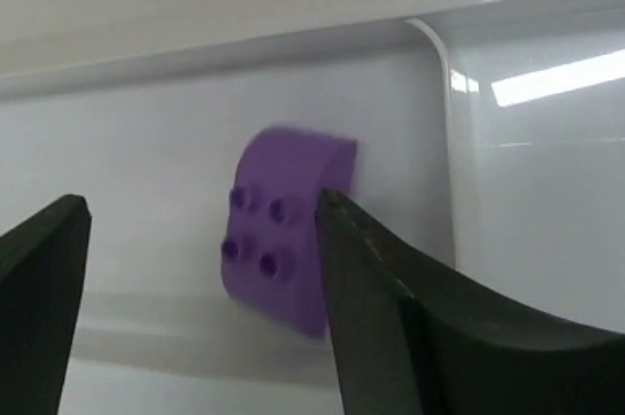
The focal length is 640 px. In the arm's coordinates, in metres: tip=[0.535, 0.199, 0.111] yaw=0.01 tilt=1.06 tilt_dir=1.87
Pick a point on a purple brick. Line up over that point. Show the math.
Purple brick: at (285, 224)
Going straight down, the gripper lands at: (279, 202)
Offset right in the image ≈ 0.003 m
Offset up in the image ≈ -0.006 m
Image right, in the arm's axes = (cos(yaw), sin(yaw)) = (cos(0.01), sin(0.01)) = (1.000, 0.010)
Image up, in the arm's axes = (-sin(yaw), cos(yaw)) = (-0.010, 1.000)
Move = offset right × image right + offset up × image up = 0.003 × (1.000, 0.010) + (-0.006) × (-0.010, 1.000) = (0.003, -0.006) m
Goal = tip + move = (0.535, 0.199) + (0.003, -0.006) = (0.538, 0.193) m
Length of the move = √(0.003² + (-0.006)²) = 0.007 m
Lined up before moving (within 0.02 m)? 0.007 < 0.02, so yes
